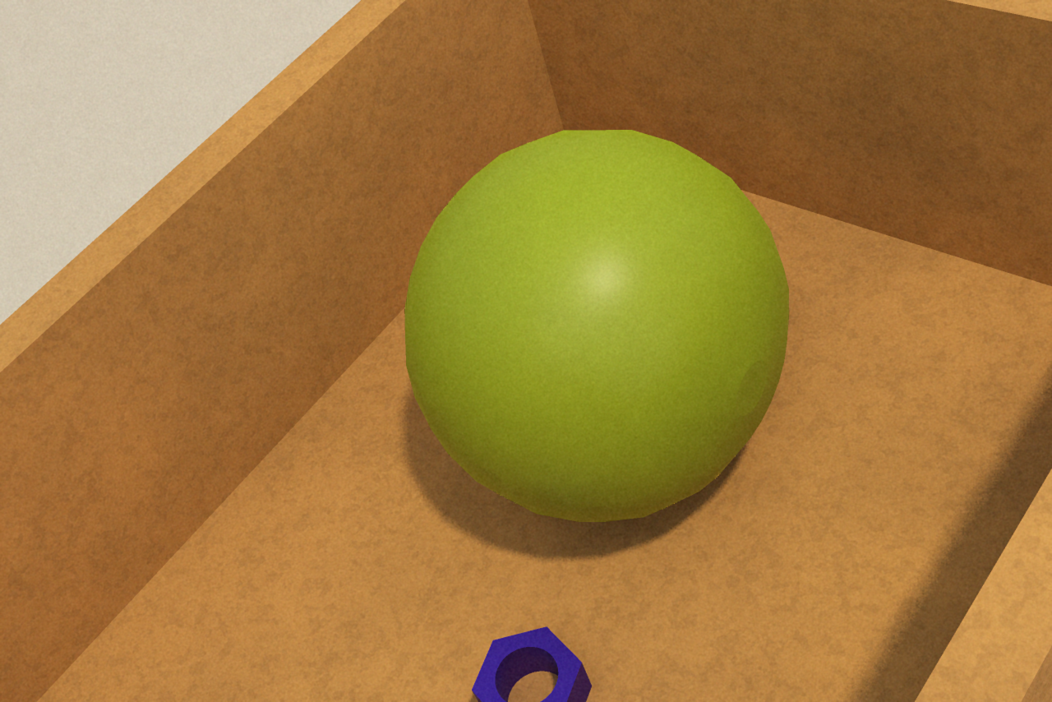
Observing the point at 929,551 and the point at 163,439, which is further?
the point at 163,439

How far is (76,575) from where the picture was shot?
0.293m

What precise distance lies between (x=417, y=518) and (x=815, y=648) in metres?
0.094

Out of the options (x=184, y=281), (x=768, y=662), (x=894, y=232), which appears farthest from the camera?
(x=894, y=232)

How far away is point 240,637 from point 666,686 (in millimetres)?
96

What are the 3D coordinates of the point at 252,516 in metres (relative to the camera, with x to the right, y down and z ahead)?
(-0.064, 0.039, 0.316)

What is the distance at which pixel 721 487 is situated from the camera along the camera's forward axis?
0.290 m

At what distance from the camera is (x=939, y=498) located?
276mm

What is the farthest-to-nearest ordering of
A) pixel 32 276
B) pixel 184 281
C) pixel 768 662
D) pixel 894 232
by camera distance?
pixel 32 276 → pixel 894 232 → pixel 184 281 → pixel 768 662

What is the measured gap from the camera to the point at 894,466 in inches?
11.15

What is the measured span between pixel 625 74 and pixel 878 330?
9.4 centimetres

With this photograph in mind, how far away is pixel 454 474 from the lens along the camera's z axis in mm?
310

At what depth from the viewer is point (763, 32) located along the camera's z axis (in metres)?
0.303

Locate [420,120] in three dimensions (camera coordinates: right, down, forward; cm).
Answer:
(-2.6, -5.7, 33.0)

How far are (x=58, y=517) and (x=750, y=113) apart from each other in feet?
0.603

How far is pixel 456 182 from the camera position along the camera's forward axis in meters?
0.350

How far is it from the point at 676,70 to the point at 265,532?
14.9cm

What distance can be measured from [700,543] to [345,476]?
0.087 meters

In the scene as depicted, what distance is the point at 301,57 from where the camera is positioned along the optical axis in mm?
307

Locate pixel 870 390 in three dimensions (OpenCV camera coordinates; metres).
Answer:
(0.076, 0.009, 0.298)

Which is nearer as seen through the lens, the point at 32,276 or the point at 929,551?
the point at 929,551

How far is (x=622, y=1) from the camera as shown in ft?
1.066
